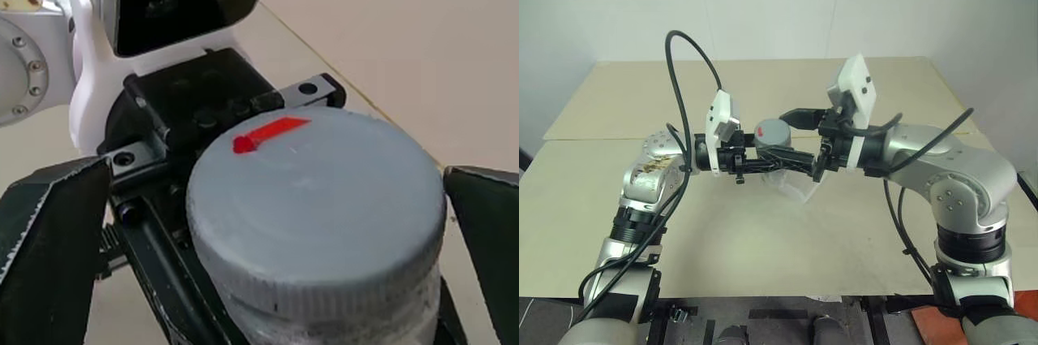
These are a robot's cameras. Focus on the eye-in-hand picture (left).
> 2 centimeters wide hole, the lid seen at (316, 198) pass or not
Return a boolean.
false
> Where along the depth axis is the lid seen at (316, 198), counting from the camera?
From where the picture was taken, the lid seen at (316, 198) is about 10 centimeters away.
